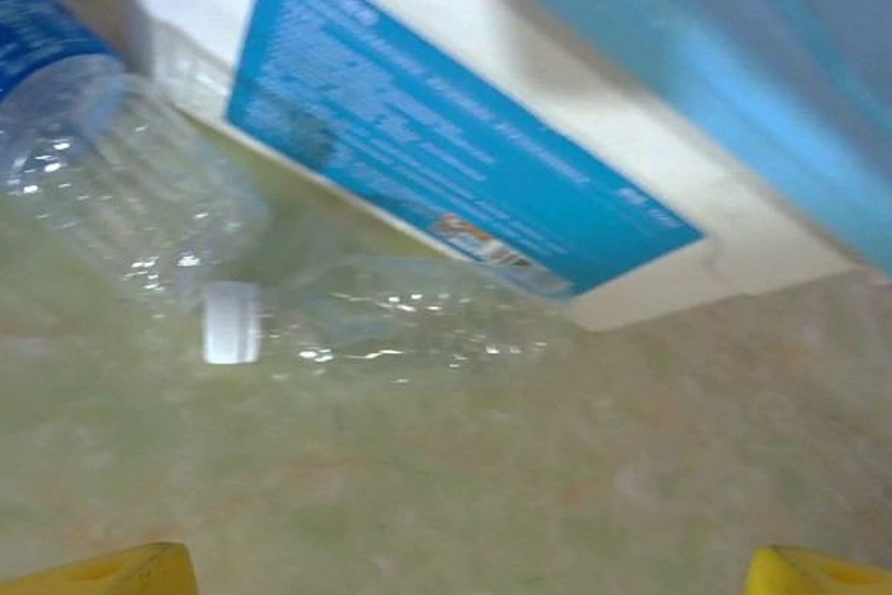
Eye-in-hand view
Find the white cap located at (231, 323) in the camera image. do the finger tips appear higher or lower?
lower

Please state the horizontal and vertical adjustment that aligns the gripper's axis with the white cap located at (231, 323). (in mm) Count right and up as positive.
-90, -26

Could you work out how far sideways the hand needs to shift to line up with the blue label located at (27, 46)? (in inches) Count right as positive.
-5.3

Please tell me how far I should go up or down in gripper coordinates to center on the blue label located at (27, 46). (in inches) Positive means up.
2.6

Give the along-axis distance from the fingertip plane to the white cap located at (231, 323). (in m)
0.128

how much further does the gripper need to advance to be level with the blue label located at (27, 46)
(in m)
0.128

